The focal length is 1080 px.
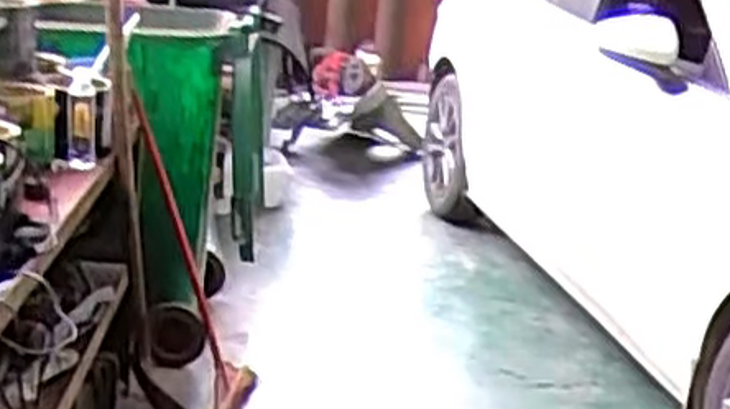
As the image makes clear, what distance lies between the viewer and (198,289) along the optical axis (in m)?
2.93

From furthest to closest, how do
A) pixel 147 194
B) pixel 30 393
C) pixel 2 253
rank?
pixel 147 194
pixel 30 393
pixel 2 253

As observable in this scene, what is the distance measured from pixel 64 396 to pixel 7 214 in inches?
19.26

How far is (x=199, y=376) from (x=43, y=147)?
0.80 m

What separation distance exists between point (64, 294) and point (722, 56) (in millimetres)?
1716

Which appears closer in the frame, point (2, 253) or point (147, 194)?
point (2, 253)

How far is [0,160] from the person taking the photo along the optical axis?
1.75 m

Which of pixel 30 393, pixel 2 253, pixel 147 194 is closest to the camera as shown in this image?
pixel 2 253

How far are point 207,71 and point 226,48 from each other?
93mm

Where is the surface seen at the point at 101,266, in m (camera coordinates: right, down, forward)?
(-0.608, 0.145, 2.522)

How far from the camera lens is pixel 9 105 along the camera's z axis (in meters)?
2.18

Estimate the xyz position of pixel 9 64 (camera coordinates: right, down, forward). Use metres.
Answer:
(-0.753, -0.294, 2.346)

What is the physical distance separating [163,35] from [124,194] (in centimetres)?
42.9

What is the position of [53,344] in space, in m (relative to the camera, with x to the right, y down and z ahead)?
(-0.581, 0.262, 2.037)

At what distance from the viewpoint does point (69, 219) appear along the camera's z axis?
202.4 cm

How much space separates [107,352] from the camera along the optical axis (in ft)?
8.35

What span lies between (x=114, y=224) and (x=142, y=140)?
0.21m

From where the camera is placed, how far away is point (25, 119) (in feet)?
7.33

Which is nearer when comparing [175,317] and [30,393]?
[30,393]

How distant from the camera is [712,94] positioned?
2759 mm

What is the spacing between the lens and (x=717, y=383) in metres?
2.38

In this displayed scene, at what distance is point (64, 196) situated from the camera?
6.875ft
